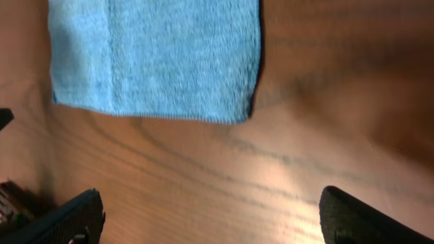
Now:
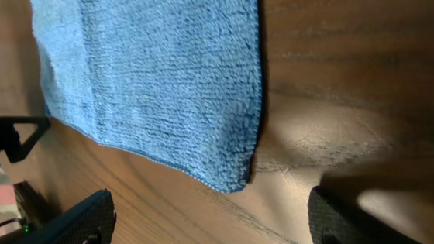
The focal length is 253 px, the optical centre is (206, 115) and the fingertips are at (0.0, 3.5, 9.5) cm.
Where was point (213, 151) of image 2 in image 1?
[223, 93]
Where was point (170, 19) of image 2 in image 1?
[190, 2]
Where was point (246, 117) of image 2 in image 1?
[250, 64]
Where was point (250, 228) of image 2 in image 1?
[251, 156]
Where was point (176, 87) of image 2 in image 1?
[192, 52]
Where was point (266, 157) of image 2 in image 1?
[264, 94]
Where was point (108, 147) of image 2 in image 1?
[121, 117]
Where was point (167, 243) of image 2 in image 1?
[173, 194]
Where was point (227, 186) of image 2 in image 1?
[234, 116]
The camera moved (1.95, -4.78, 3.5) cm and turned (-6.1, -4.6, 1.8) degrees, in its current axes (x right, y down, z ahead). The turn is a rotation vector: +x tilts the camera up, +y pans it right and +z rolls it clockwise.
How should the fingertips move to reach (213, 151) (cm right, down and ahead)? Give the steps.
Same point in image 1: (223, 93)
Lens distortion: small
With the camera's turn undone = (223, 93) rotated by (6.1, 4.6, -1.8) degrees = (243, 64)
Parallax in y = 64 - 151 = -87 px
Pixels from centre = 64 - 115 = -51 px
Depth = (focal length * move down - pixels from centre * move ahead) / parallax = (253 * (-4.78) - (-51) * 3.5) / (-87) = (-1209.34 - (-178.5)) / (-87) = -1030.84 / (-87) = 11.8 cm
Right of the camera = (x - centre x) * depth / focal length = (213 - 206) * 11.8 / 253 = 0.3 cm
Down from the camera = (y - centre y) * depth / focal length = (151 - 115) * 11.8 / 253 = 1.7 cm
From the fingertips = (right, down, depth) - fingertips = (0.3, 1.7, 11.8) - (0.0, 3.5, 9.5) = (0.3, -1.8, 2.3) cm
Is that point where the fingertips would close? no
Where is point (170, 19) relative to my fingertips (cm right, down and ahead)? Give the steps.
Same point in image 1: (190, 2)
Lens distortion: small
With the camera's turn undone = (190, 2) rotated by (6.1, 4.6, -1.8) degrees = (206, -31)
Parallax in y = -31 - 19 = -50 px
Pixels from centre = -31 - 115 = -146 px
Depth = (focal length * move down - pixels from centre * move ahead) / parallax = (253 * (-4.78) - (-146) * 3.5) / (-50) = (-1209.34 - (-511)) / (-50) = -698.34 / (-50) = 14.0 cm
Right of the camera = (x - centre x) * depth / focal length = (170 - 206) * 14.0 / 253 = -2.0 cm
Down from the camera = (y - centre y) * depth / focal length = (19 - 115) * 14.0 / 253 = -5.3 cm
From the fingertips = (right, down, depth) - fingertips = (-2.0, -5.3, 14.0) - (0.0, 3.5, 9.5) = (-2.0, -8.8, 4.5) cm
Is that point where the fingertips would close? no
